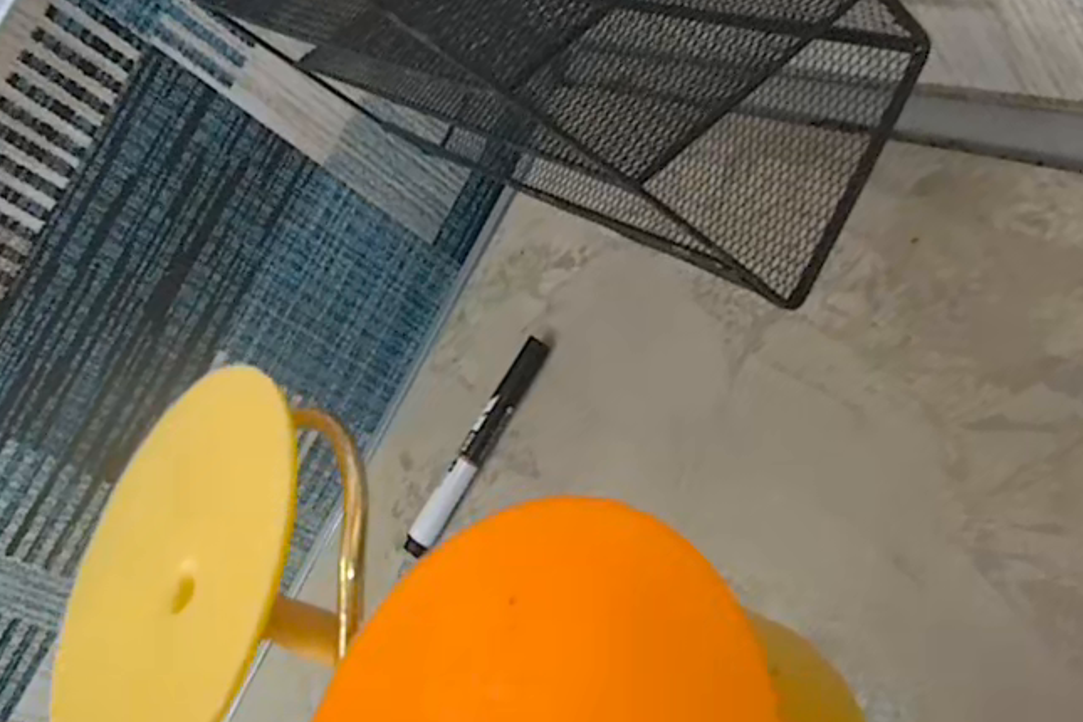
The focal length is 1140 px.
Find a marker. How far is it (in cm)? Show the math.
Pixel: (516, 383)
Endpoints: (411, 555), (541, 338)
Size in pixels = √((541 − 411)² + (555 − 338)²) = 253 px
Actual size ≈ 14.8 cm
Depth = focal length × actual size / size in pixels = 1140 × 14.8 / 253 = 66.7 cm
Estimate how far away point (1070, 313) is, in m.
0.472
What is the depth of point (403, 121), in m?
0.831
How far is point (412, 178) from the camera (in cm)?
84.9
